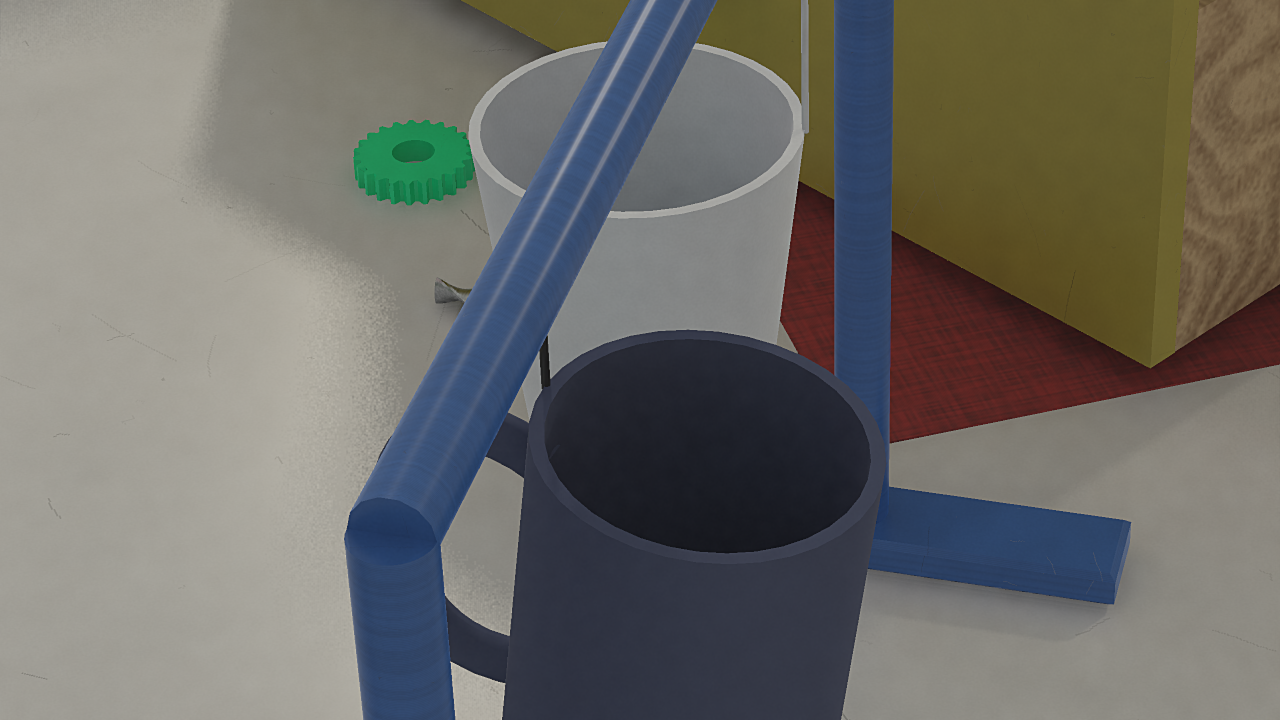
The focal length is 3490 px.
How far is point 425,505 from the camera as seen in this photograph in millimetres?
599

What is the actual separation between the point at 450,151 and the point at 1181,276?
278mm

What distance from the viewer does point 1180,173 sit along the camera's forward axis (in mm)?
1076

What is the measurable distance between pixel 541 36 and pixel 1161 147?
301 millimetres

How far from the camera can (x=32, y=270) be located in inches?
47.35

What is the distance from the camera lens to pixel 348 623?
3.425 feet

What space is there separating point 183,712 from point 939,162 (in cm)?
31.5

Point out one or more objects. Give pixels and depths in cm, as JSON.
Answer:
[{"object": "gear", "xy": [413, 179], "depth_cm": 122.5}]

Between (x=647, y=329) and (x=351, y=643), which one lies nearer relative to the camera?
(x=647, y=329)

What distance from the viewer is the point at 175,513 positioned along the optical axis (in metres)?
1.09

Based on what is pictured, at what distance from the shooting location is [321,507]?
109.0 cm

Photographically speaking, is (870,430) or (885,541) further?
(885,541)

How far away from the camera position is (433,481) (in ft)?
1.98

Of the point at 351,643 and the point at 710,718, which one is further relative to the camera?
the point at 351,643

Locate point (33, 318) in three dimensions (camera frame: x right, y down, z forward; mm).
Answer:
(-205, -14, 1179)

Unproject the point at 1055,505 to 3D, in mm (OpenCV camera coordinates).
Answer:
(128, 45, 1079)

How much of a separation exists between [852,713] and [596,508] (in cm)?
29.8

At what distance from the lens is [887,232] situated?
99.6 cm
